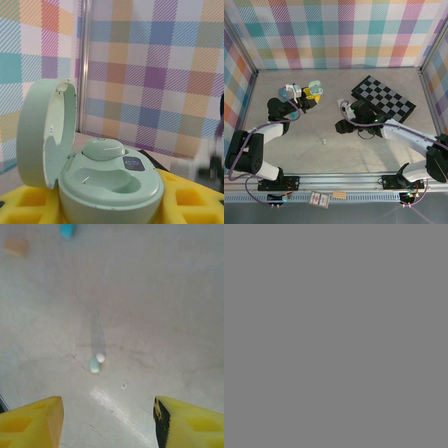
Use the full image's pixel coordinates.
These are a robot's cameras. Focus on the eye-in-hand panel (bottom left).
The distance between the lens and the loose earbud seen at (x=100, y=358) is 10 inches.
